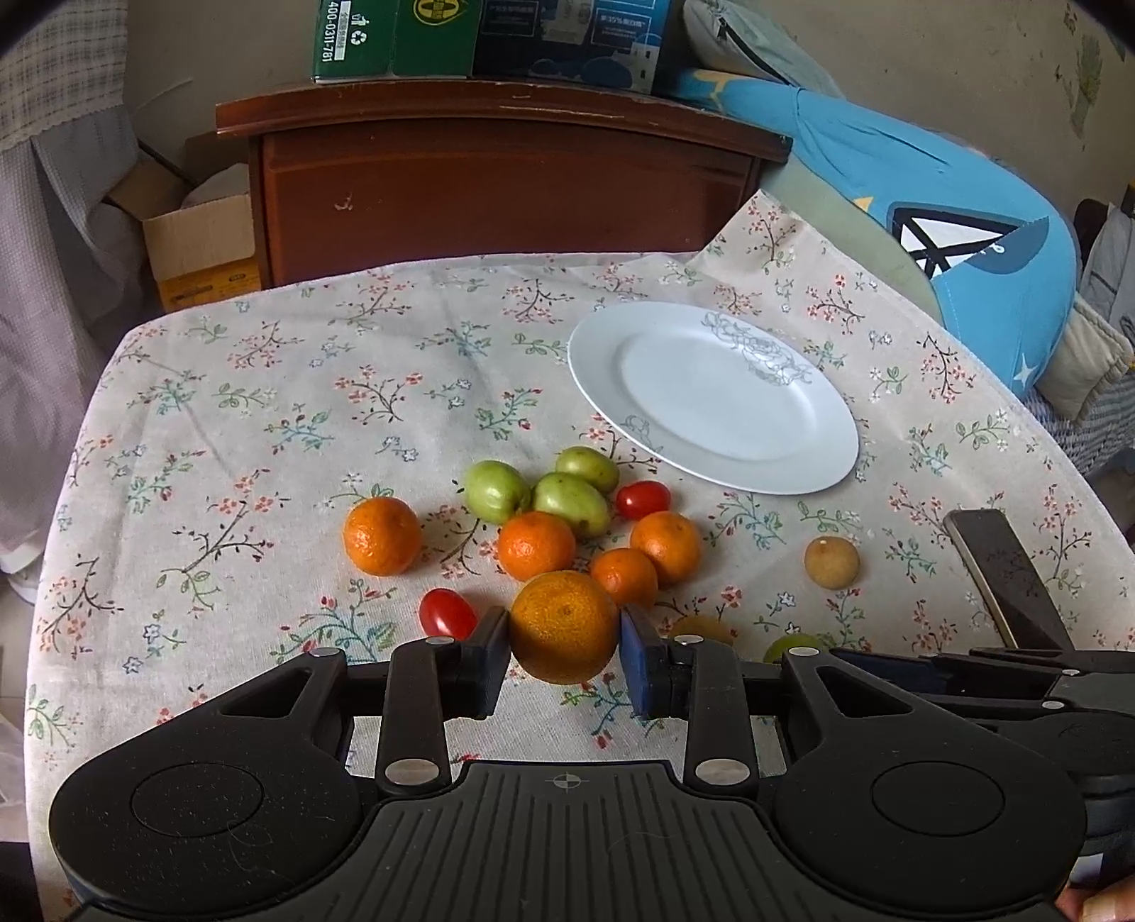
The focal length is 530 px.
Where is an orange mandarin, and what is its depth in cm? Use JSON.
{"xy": [561, 615], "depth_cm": 13.9}
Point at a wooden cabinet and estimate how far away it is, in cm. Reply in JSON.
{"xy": [498, 191], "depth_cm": 37.7}
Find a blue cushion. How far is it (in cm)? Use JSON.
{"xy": [957, 235], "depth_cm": 28.1}
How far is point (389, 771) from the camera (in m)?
0.061
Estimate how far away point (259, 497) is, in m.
0.230
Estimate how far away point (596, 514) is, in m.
0.233
